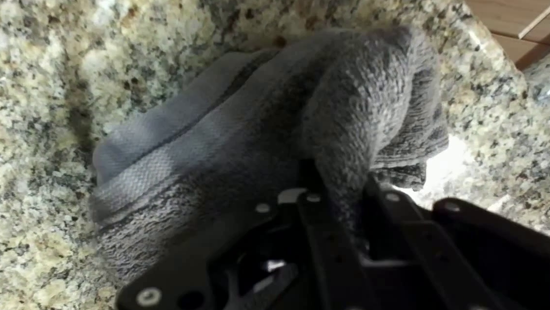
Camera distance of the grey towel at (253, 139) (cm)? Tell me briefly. Estimated at 18 cm.
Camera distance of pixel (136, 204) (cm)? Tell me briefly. Estimated at 19 cm.
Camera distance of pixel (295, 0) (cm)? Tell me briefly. Estimated at 20 cm.
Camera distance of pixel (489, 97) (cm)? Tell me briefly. Estimated at 23 cm.
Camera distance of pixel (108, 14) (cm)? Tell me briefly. Estimated at 19 cm.
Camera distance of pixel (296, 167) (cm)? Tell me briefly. Estimated at 17 cm.
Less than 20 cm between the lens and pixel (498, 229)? yes
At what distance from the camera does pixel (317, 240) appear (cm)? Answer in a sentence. The camera is 10 cm from pixel (317, 240).
